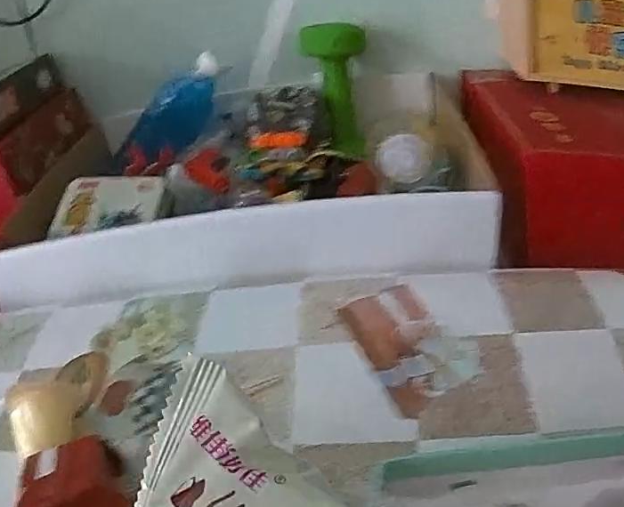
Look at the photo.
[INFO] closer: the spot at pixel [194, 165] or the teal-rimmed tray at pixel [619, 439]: the teal-rimmed tray at pixel [619, 439]
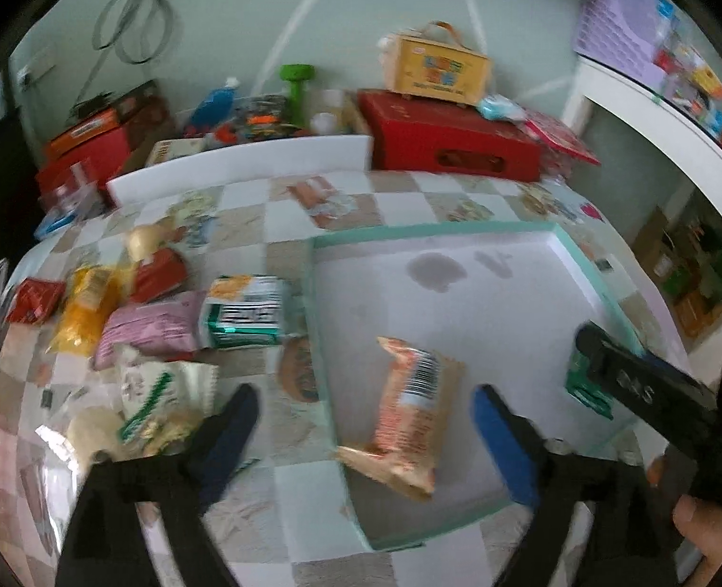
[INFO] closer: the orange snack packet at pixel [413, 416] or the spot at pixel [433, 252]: the orange snack packet at pixel [413, 416]
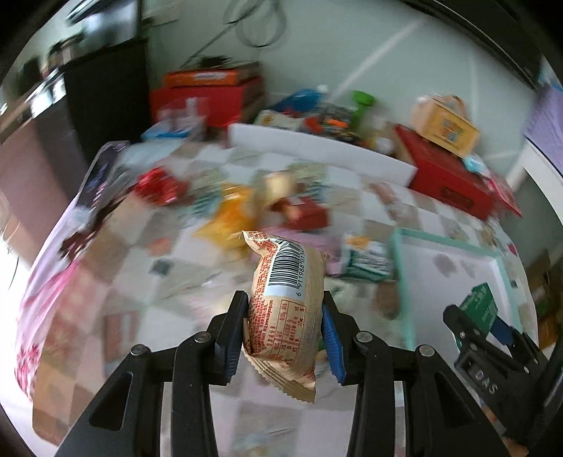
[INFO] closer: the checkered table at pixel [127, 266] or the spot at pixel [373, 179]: the checkered table at pixel [127, 266]
